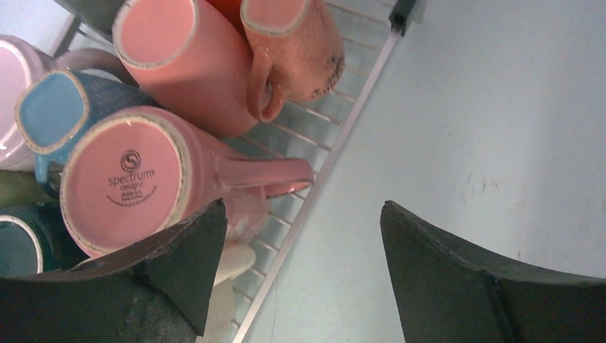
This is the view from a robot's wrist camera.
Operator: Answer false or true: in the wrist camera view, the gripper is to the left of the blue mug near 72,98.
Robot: False
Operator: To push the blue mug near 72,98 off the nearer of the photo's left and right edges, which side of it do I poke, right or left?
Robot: Right
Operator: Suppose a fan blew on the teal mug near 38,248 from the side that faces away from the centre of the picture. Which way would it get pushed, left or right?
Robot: Right
